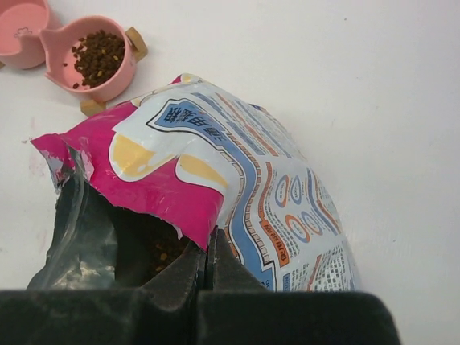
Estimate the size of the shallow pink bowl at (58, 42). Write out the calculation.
True size ≈ 13.0 cm
Opposite edges: (46, 72), (131, 49)
Size in pixels = √((131 - 46)² + (72 - 49)²) = 88 px
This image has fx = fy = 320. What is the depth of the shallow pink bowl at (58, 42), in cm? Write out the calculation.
Depth = focal length × true size / size in pixels = 320 × 13.0 / 88 = 47.3 cm
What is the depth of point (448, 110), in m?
0.46
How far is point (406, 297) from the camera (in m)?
0.42
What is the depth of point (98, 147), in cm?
16.9
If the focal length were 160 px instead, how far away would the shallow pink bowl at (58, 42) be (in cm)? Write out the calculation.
Depth = focal length × true size / size in pixels = 160 × 13.0 / 88 = 23.6 cm
